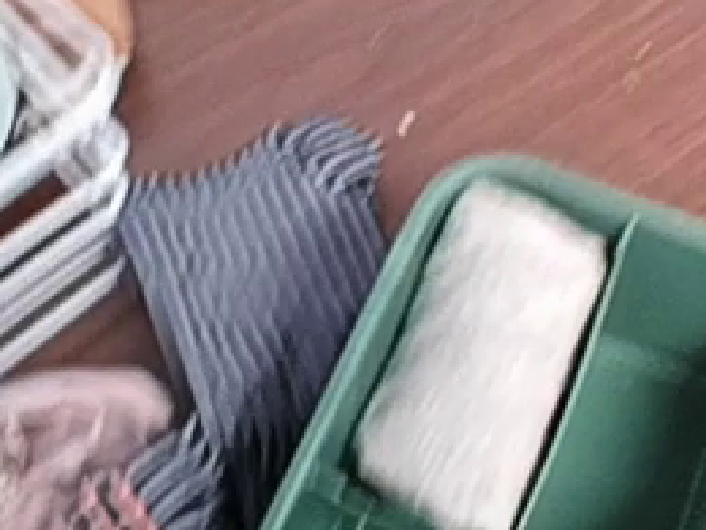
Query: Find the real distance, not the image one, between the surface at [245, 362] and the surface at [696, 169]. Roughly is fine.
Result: 9in
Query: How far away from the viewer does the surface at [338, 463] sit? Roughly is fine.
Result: 10in
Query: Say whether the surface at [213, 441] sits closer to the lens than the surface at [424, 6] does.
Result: Yes
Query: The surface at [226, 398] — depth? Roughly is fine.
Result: 12in
